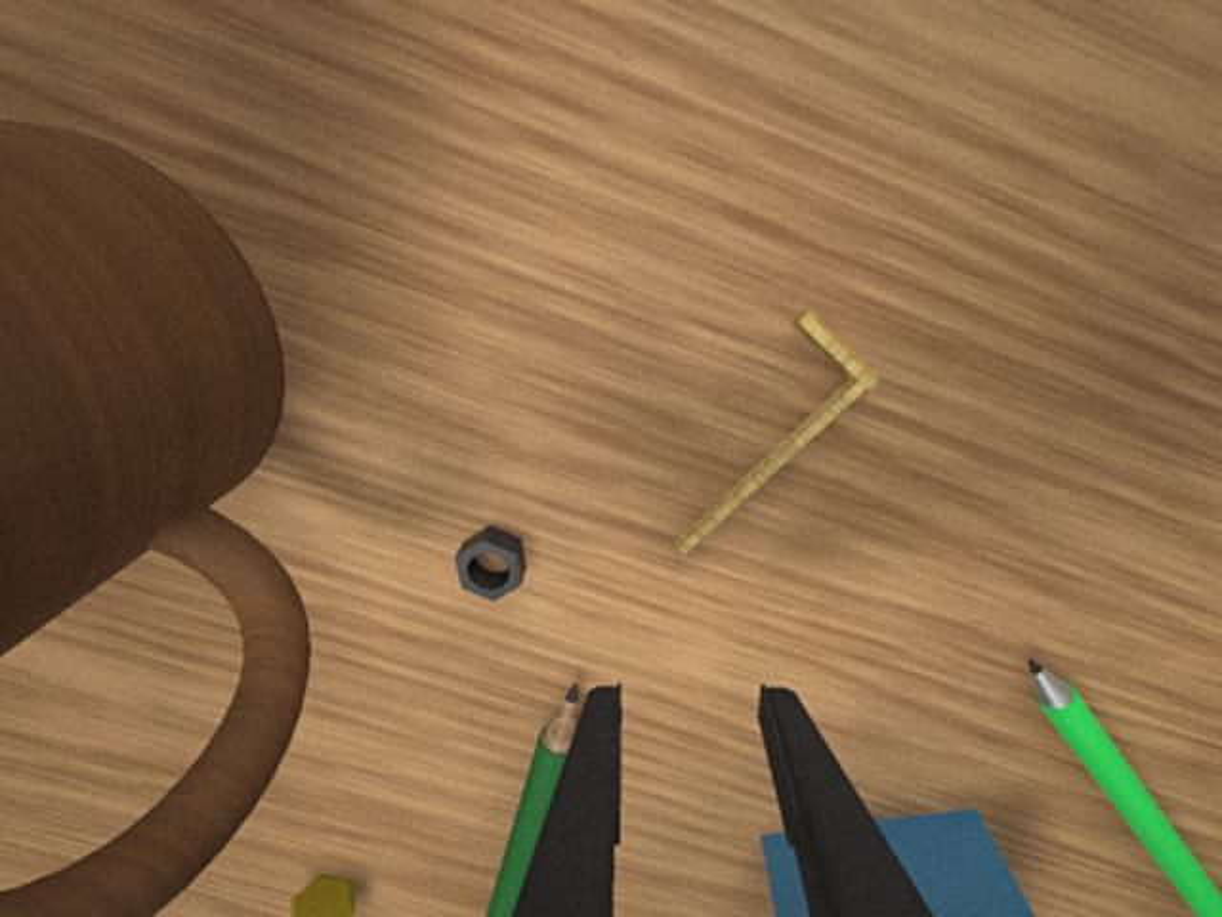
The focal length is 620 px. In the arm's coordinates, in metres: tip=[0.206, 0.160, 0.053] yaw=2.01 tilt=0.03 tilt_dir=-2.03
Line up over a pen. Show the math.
Pen: at (533, 805)
Going straight down, the gripper lands at: (678, 583)
Gap right in the picture ≈ -0.033 m
Gap up in the picture ≈ -0.057 m
Picture right, in the arm's axes = (cos(yaw), sin(yaw)) = (cos(2.01), sin(2.01)) = (-0.425, 0.905)
Picture up, in the arm's axes = (-sin(yaw), cos(yaw)) = (-0.905, -0.425)
Move = gap right × picture right + gap up × picture up = -0.033 × (-0.425, 0.905) + (-0.057) × (-0.905, -0.425) = (0.066, -0.006) m
Target = tip + move = (0.206, 0.160) + (0.066, -0.006) = (0.272, 0.154) m
Length of the move = √(0.066² + (-0.006)²) = 0.066 m
Lined up already (within 0.02 m)? 0.066 ≥ 0.02, so no
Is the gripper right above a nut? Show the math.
Nut: at (487, 577)
Going straight down, the gripper lands at: (678, 583)
Gap right in the picture ≈ -0.040 m
Gap up in the picture ≈ 0.003 m
Picture right, in the arm's axes = (cos(yaw), sin(yaw)) = (cos(2.01), sin(2.01)) = (-0.425, 0.905)
Picture up, in the arm's axes = (-sin(yaw), cos(yaw)) = (-0.905, -0.425)
Move = gap right × picture right + gap up × picture up = -0.040 × (-0.425, 0.905) + 0.003 × (-0.905, -0.425) = (0.014, -0.037) m
Target = tip + move = (0.206, 0.160) + (0.014, -0.037) = (0.220, 0.123) m
Length of the move = √(0.014² + (-0.037)²) = 0.040 m
Lined up (within 0.02 m)? 0.040 ≥ 0.02, so no
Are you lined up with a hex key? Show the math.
Hex key: at (800, 434)
Going straight down, the gripper lands at: (678, 583)
Gap right in the picture ≈ 0.021 m
Gap up in the picture ≈ 0.036 m
Picture right, in the arm's axes = (cos(yaw), sin(yaw)) = (cos(2.01), sin(2.01)) = (-0.425, 0.905)
Picture up, in the arm's axes = (-sin(yaw), cos(yaw)) = (-0.905, -0.425)
Move = gap right × picture right + gap up × picture up = 0.021 × (-0.425, 0.905) + 0.036 × (-0.905, -0.425) = (-0.042, 0.004) m
Target = tip + move = (0.206, 0.160) + (-0.042, 0.004) = (0.164, 0.164) m
Length of the move = √((-0.042)² + 0.004²) = 0.042 m
Lined up (within 0.02 m)? 0.042 ≥ 0.02, so no
